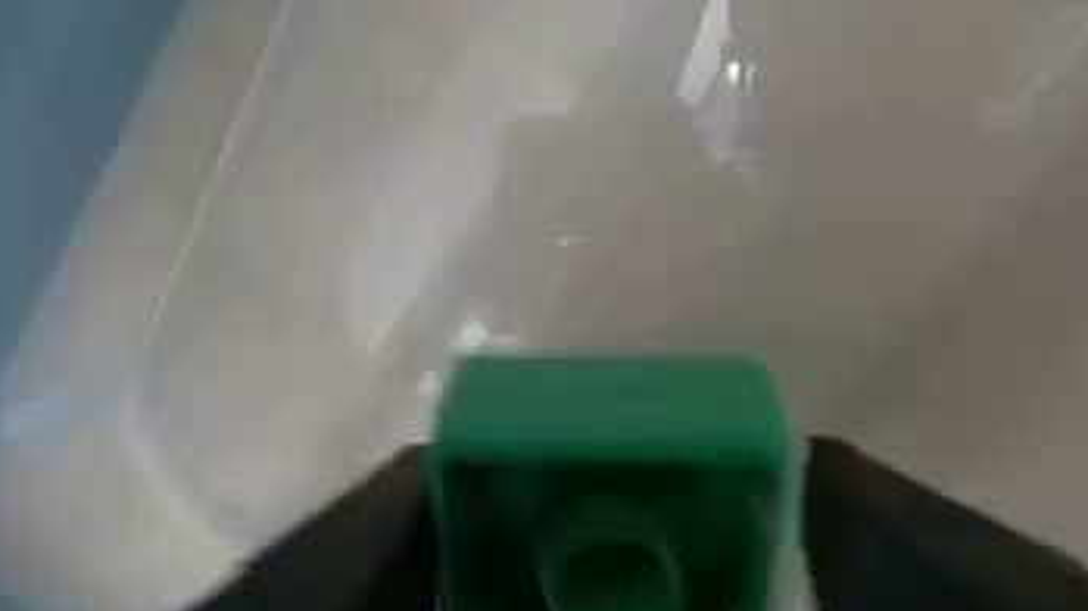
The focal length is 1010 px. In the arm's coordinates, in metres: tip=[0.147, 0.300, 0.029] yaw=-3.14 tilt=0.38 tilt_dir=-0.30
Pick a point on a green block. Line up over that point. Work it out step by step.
Green block: pixel (609, 565)
Where the gripper would land: (620, 494)
Error right in the image ≈ 0.003 m
Error up in the image ≈ -0.001 m
Image right, in the arm's axes = (cos(yaw), sin(yaw)) = (cos(-3.14), sin(-3.14)) = (-1.000, -0.002)
Image up, in the arm's axes = (-sin(yaw), cos(yaw)) = (0.002, -1.000)
Move = error right × image right + error up × image up = 0.003 × (-1.000, -0.002) + (-0.001) × (0.002, -1.000) = (-0.003, 0.001) m
New position = tip + move = (0.147, 0.300) + (-0.003, 0.001) = (0.144, 0.301) m
Length of the move = √((-0.003)² + 0.001²) = 0.003 m
Lined up already (within 0.02 m)? 0.003 < 0.02, so yes
